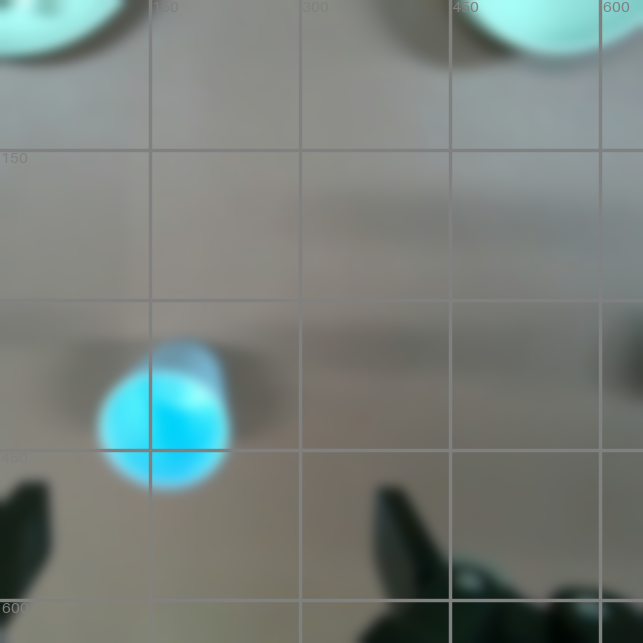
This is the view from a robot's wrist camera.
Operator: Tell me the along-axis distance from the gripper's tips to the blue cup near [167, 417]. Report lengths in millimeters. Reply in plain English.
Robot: Estimated 235 mm.
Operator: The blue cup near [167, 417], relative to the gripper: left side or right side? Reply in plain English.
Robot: Left, as far as I can tell.
